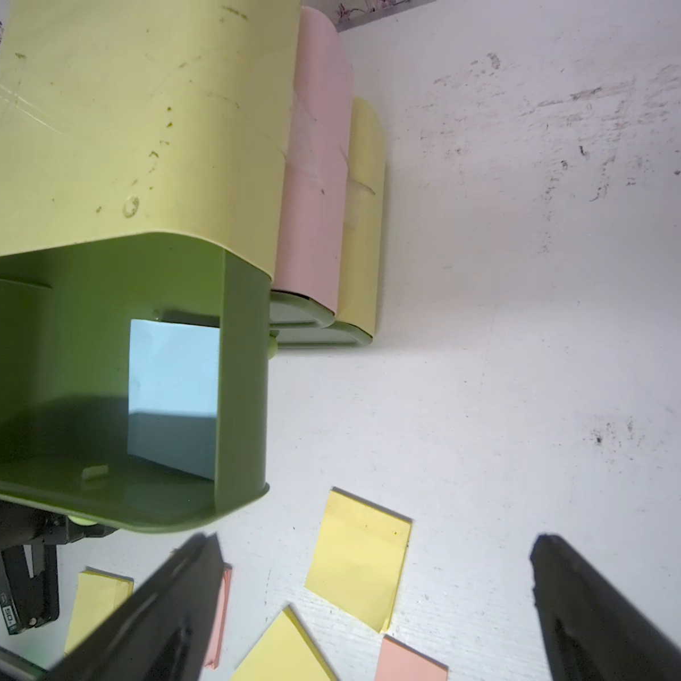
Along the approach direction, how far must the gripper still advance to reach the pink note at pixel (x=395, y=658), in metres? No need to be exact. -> It's 0.10 m.
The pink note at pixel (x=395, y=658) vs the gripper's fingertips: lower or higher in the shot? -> In the shot, the pink note at pixel (x=395, y=658) appears lower than the gripper's fingertips.
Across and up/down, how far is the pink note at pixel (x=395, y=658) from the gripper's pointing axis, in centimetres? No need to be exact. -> Move 2 cm to the right and 25 cm down.
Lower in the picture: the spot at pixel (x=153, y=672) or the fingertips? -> The spot at pixel (x=153, y=672) is lower in the picture.
